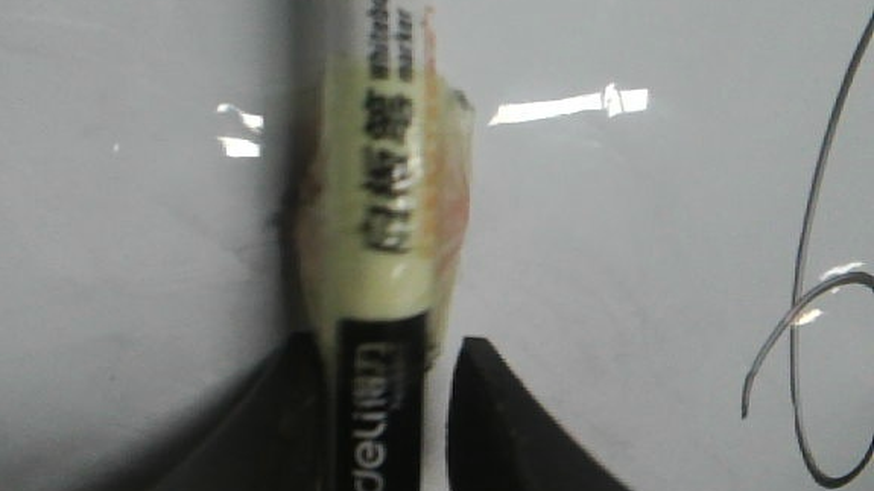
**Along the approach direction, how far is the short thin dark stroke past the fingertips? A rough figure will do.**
7 cm

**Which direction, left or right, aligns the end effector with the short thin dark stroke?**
Right

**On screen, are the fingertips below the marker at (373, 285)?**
Yes

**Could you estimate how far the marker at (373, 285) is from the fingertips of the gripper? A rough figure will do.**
3 cm

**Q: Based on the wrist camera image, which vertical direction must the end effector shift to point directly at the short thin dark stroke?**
Up

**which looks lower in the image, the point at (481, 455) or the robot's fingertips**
The point at (481, 455)

